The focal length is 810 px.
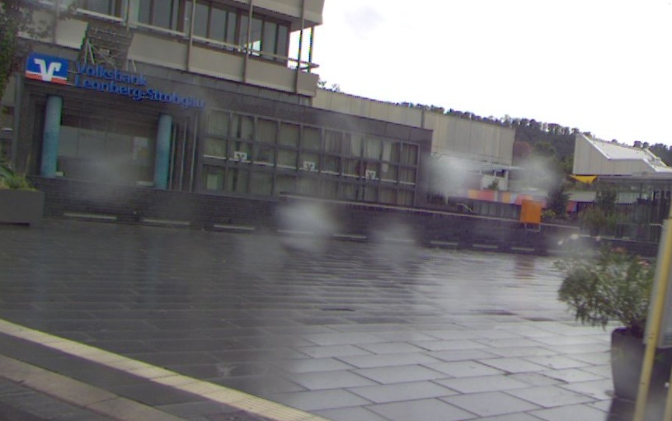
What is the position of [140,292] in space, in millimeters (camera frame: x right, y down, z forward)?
(-2490, 1056, 11393)

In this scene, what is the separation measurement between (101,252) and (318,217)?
12.6 metres

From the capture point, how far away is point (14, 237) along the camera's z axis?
1901 centimetres

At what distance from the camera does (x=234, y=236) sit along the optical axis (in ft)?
82.9

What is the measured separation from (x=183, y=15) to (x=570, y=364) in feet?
103

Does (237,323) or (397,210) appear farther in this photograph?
(397,210)

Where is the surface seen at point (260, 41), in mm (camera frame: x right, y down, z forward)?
(-3230, -7350, 38819)

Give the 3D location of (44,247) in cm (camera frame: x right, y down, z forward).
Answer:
(-514, 67, 1614)

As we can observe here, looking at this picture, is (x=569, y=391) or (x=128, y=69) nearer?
(x=569, y=391)

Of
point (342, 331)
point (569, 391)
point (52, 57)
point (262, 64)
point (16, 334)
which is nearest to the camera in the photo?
point (569, 391)

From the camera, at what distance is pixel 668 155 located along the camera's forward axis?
514 centimetres

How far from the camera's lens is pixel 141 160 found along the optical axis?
3227 centimetres

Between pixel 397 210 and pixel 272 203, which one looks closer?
pixel 272 203

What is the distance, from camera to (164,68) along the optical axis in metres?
35.6

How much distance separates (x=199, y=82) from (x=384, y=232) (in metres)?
10.5

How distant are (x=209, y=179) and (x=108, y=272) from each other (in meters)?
19.6

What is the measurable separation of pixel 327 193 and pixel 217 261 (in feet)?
63.6

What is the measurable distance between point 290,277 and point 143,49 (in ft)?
73.5

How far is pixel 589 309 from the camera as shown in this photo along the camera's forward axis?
7038mm

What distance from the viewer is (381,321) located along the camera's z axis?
415 inches

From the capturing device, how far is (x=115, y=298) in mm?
10747

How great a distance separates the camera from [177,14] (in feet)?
122

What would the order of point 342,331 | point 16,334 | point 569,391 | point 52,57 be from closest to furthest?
point 569,391 → point 16,334 → point 342,331 → point 52,57
